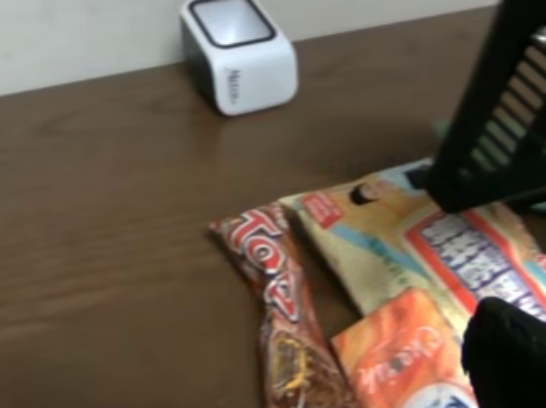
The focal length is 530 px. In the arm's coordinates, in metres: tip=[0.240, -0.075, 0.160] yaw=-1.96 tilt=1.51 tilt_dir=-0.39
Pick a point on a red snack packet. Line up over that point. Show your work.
Red snack packet: at (310, 400)
Going straight down, the gripper lands: below the picture
Error right in the picture ≈ 0.043 m
Error up in the picture ≈ 0.086 m
Picture right, in the arm's axes = (cos(yaw), sin(yaw)) = (cos(-1.96), sin(-1.96)) = (-0.379, -0.925)
Picture up, in the arm's axes = (-sin(yaw), cos(yaw)) = (0.925, -0.379)
Move = error right · picture right + error up · picture up = 0.043 · (-0.379, -0.925) + 0.086 · (0.925, -0.379) = (0.063, -0.072) m
New position = tip + move = (0.240, -0.075) + (0.063, -0.072) = (0.303, -0.147) m
Length of the move = √(0.063² + (-0.072)²) = 0.096 m
Lined up before moving (within 0.02 m)? 0.096 ≥ 0.02, so no
